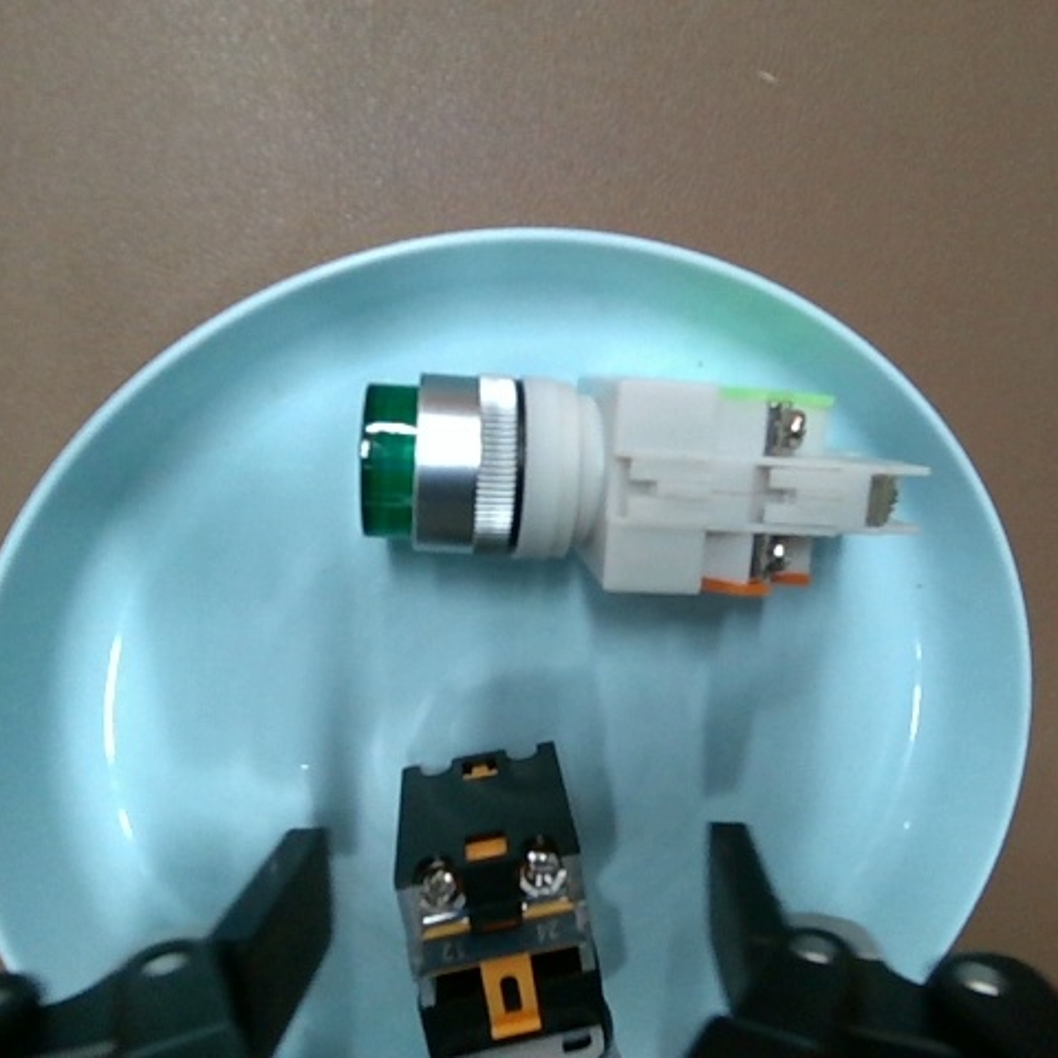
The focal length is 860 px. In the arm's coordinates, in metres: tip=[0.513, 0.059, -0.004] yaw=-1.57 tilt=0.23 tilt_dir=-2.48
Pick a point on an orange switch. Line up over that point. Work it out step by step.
Orange switch: at (499, 904)
Spot straight below the gripper: (522, 861)
Offset right in the image: about -0.006 m
Offset up in the image: about 0.013 m (measured in the arm's xy plane; from this camera angle, the point appears below the landing spot)
Image right, in the arm's axes = (cos(yaw), sin(yaw)) = (cos(-1.57), sin(-1.57)) = (0.001, -1.000)
Image up, in the arm's axes = (-sin(yaw), cos(yaw)) = (1.000, 0.001)
Move = offset right * image right + offset up * image up = -0.006 * (0.001, -1.000) + 0.013 * (1.000, 0.001) = (0.013, 0.006) m
Goal = tip + move = (0.513, 0.059) + (0.013, 0.006) = (0.526, 0.065) m
Distance to move = sqrt(0.013^2 + 0.006^2) = 0.014 m
Lined up before moving (within 0.02 m)? 0.014 < 0.02, so yes
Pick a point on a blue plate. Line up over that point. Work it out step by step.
Blue plate: at (126, 660)
Spot straight below the gripper: (522, 861)
Offset right in the image: about -0.065 m
Offset up in the image: about 0.047 m
Image right, in the arm's axes = (cos(yaw), sin(yaw)) = (cos(-1.57), sin(-1.57)) = (0.001, -1.000)
Image up, in the arm's axes = (-sin(yaw), cos(yaw)) = (1.000, 0.001)
Move = offset right * image right + offset up * image up = -0.065 * (0.001, -1.000) + 0.047 * (1.000, 0.001) = (0.047, 0.065) m
Goal = tip + move = (0.513, 0.059) + (0.047, 0.065) = (0.560, 0.124) m
Distance to move = sqrt(0.047^2 + 0.065^2) = 0.080 m
Lined up before moving (within 0.02 m)? 0.080 >= 0.02, so no
